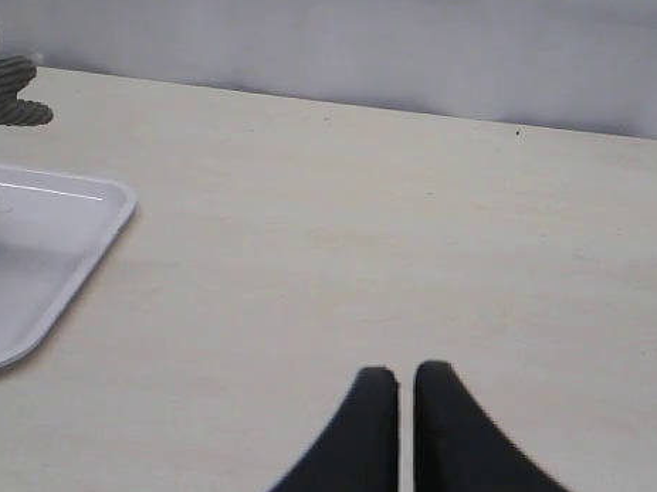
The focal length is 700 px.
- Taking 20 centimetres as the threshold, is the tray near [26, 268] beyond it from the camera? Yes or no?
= Yes.
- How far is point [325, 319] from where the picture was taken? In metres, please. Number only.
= 0.421
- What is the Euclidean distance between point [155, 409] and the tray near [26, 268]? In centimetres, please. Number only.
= 14.2
